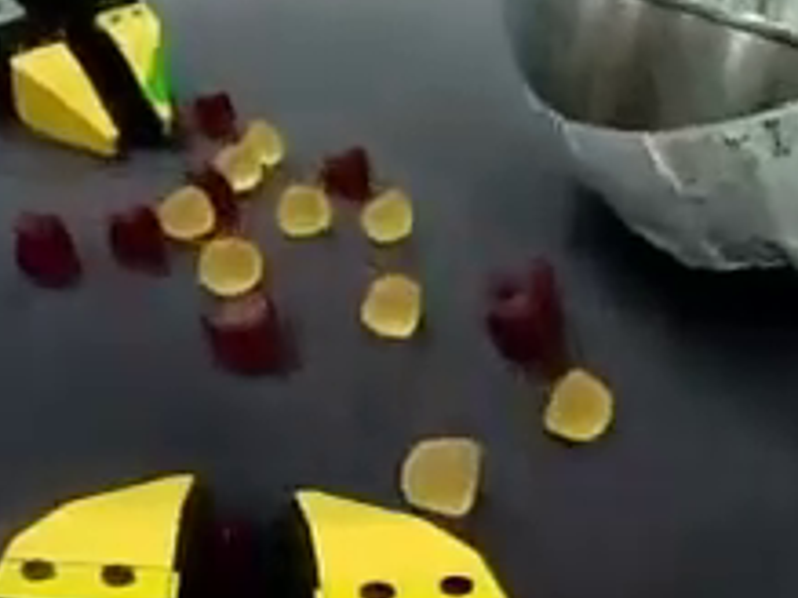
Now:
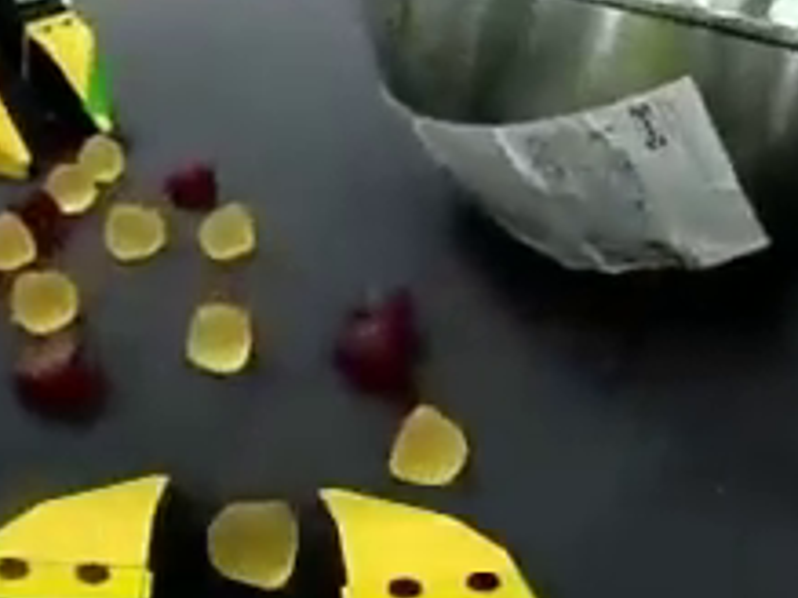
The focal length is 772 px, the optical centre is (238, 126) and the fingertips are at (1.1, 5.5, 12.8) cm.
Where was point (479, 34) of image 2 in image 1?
[629, 48]
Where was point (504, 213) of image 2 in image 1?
[632, 212]
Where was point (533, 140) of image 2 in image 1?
[676, 146]
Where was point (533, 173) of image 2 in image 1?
[672, 176]
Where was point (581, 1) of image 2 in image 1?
[716, 24]
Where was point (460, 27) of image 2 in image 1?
[613, 41]
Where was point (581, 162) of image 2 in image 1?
[714, 168]
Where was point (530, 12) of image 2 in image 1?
[673, 31]
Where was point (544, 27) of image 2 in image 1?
[685, 45]
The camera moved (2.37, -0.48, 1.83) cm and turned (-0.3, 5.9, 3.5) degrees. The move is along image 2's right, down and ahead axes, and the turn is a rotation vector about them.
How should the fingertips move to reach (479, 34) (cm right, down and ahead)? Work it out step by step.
In image 1: (629, 48)
Lens distortion: too large to triangulate
Depth by eye ≈ 16.0 cm
Right of the camera ≈ 5.2 cm
Down from the camera ≈ -2.0 cm
Offset = (right, down, depth) - fingertips = (5.2, -2.0, 16.0) - (1.1, 5.5, 12.8) = (4.1, -7.5, 3.2) cm
Would closing now pinch that exact spot? no
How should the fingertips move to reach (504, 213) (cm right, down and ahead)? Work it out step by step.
In image 1: (632, 212)
Lens distortion: too large to triangulate
Depth by eye ≈ 18.6 cm
Right of the camera ≈ 6.7 cm
Down from the camera ≈ 2.2 cm
Offset = (right, down, depth) - fingertips = (6.7, 2.2, 18.6) - (1.1, 5.5, 12.8) = (5.6, -3.3, 5.8) cm
Would closing now pinch that exact spot? no
